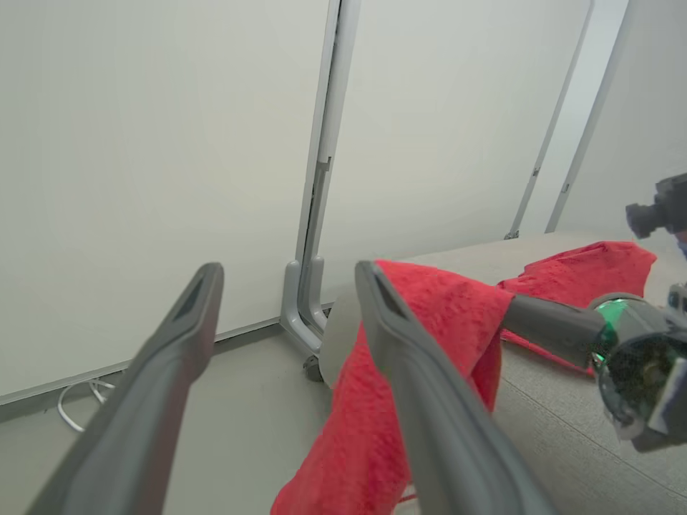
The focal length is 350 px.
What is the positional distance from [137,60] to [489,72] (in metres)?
0.971

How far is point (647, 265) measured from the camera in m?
0.422

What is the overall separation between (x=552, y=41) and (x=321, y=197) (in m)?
1.008

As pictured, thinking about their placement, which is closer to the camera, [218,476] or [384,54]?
[218,476]

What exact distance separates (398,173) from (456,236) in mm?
468

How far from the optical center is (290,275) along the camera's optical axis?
34.95 inches

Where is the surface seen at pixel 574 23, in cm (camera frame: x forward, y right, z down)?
(124.4, 80.0, -81.1)

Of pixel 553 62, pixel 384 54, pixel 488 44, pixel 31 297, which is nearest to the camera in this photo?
pixel 31 297

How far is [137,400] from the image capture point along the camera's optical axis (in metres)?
0.059

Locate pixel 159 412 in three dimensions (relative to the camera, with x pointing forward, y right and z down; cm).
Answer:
(6.1, -3.3, 2.8)

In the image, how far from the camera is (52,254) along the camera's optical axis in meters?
0.515

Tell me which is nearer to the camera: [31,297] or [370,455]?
[370,455]

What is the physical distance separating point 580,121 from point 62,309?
67.35 inches

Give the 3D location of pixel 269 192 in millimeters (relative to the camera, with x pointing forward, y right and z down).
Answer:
(749, -162, -143)

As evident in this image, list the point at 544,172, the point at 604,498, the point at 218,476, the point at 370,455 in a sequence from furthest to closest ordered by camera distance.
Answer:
the point at 544,172, the point at 218,476, the point at 604,498, the point at 370,455

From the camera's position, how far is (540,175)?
153.3 cm

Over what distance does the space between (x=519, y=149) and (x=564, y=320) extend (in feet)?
4.519

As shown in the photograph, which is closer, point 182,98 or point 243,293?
point 182,98

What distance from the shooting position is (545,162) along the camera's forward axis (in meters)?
1.510

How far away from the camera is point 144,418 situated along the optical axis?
5.7cm

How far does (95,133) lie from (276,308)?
1.882ft

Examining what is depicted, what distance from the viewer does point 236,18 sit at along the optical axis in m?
0.561

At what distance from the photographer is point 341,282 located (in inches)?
41.03
